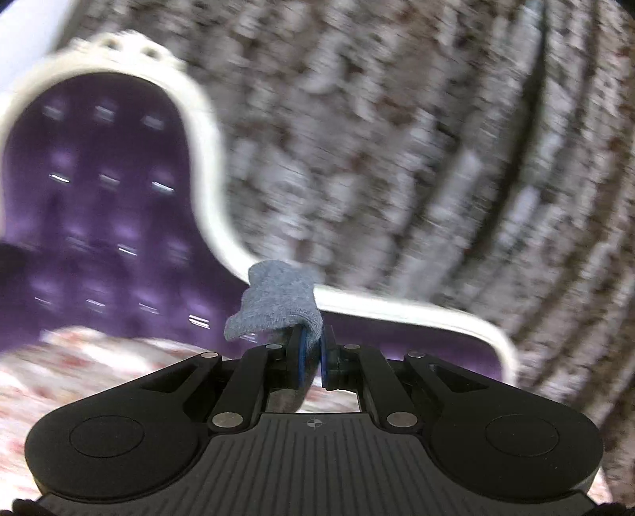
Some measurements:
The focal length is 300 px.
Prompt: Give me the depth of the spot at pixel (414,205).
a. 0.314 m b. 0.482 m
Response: b. 0.482 m

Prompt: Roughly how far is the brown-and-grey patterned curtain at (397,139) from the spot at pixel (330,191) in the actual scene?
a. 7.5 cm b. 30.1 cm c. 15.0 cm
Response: c. 15.0 cm

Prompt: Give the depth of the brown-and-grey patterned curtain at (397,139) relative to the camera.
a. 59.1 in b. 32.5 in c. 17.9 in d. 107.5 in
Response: c. 17.9 in

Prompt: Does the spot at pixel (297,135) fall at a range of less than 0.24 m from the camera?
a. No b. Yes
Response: a. No

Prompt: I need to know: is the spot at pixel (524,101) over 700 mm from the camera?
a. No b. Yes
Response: a. No

